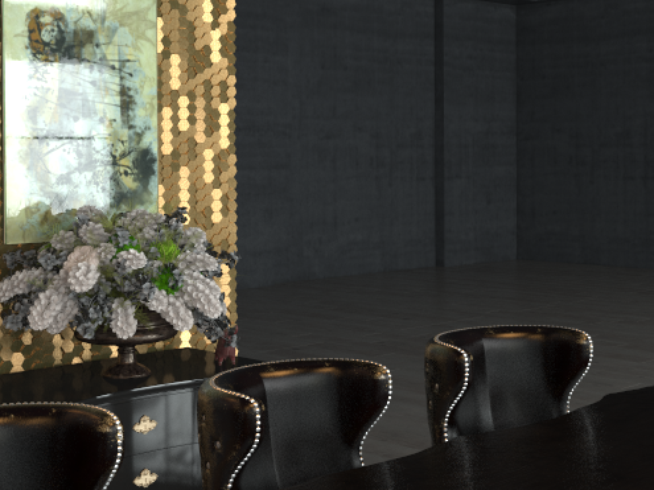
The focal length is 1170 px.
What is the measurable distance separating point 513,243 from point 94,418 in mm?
15626

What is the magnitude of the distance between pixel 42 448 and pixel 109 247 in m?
2.05

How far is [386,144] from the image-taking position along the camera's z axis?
1579 centimetres

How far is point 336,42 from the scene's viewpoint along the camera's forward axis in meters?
15.1

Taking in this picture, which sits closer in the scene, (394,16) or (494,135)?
(394,16)

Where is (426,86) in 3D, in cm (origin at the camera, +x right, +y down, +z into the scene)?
(139, -222, 1627)

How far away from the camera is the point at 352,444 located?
273 centimetres

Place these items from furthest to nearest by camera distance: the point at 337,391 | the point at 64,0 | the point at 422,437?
the point at 422,437 → the point at 64,0 → the point at 337,391

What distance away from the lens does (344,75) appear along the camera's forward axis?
1518 centimetres

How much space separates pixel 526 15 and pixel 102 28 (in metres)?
13.1

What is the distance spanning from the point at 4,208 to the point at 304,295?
877 cm

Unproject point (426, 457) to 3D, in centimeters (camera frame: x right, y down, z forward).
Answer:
(21, 46, 254)

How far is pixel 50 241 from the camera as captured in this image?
174 inches

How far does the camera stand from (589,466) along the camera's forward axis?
2.44 m

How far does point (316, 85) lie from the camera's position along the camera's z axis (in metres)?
14.9

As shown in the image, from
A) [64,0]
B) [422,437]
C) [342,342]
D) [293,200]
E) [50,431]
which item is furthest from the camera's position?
[293,200]

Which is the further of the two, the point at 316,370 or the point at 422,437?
the point at 422,437

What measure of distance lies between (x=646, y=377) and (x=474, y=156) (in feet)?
29.0

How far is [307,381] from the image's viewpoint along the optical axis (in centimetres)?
271

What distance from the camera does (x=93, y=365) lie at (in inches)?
189

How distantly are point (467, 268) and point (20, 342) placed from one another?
11890 mm

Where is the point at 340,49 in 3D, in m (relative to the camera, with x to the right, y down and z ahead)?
(0.17, -2.54, 15.11)

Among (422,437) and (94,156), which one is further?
(422,437)
